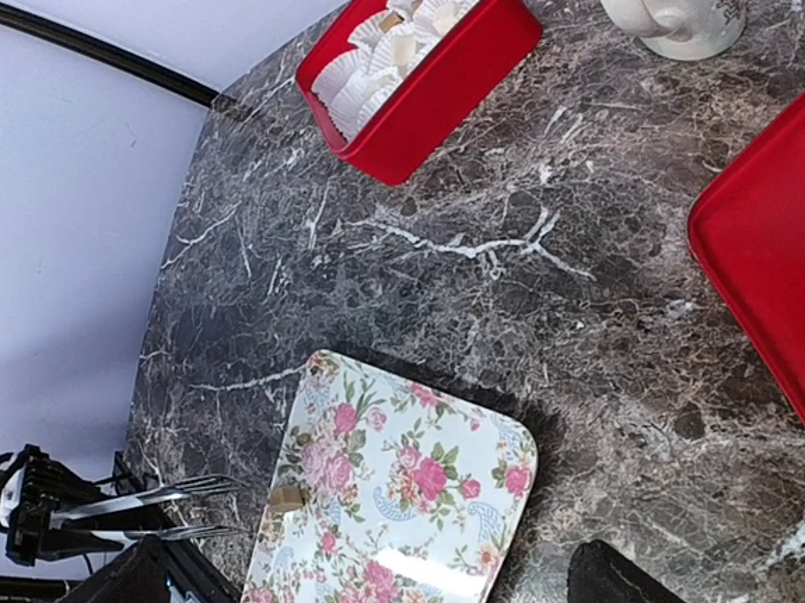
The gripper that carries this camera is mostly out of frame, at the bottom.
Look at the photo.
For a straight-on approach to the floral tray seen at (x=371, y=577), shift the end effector 0 centimetres right and 19 centimetres down.
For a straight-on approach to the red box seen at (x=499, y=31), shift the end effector 9 centimetres right and 15 centimetres up.
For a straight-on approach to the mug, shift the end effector 16 centimetres right and 15 centimetres up.
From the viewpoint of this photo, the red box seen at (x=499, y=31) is 28 centimetres away.
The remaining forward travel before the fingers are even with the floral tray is 13 centimetres.
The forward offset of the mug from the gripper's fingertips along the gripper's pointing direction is 16 centimetres.
